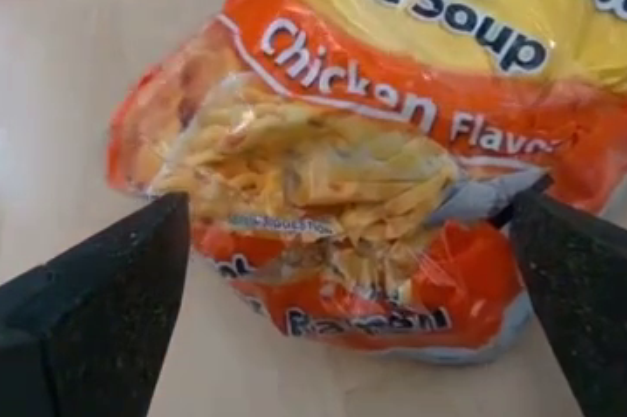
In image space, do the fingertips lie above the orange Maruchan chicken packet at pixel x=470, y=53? No.
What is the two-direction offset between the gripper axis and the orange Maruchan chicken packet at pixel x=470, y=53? Right: 2.0 centimeters, up: 3.1 centimeters.
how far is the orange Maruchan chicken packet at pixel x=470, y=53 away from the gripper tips 3.8 centimeters.
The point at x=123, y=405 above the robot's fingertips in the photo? No.
